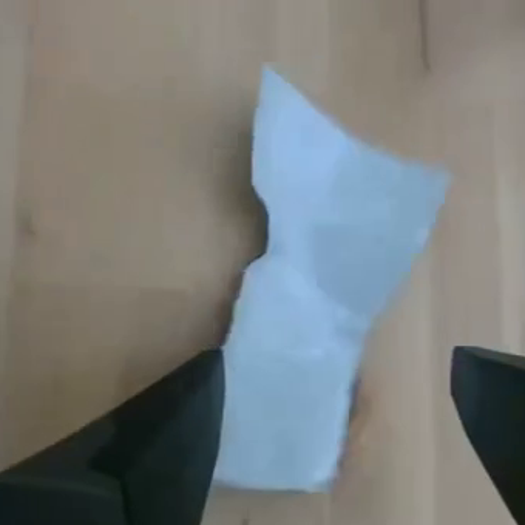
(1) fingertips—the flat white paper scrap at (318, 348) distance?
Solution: 1.5 inches
